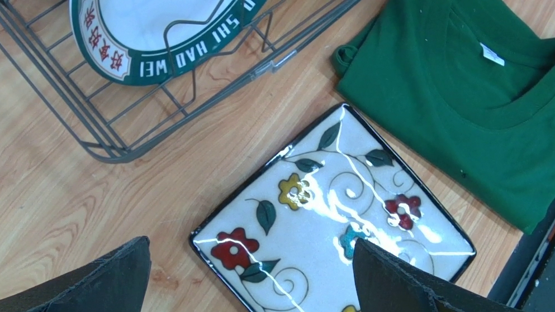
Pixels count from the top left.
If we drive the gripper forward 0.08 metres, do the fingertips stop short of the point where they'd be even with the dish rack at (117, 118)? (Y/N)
Y
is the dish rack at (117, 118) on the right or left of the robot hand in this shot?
left
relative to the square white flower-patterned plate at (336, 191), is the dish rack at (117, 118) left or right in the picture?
left
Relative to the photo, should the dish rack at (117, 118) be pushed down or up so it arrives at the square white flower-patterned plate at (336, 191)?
down
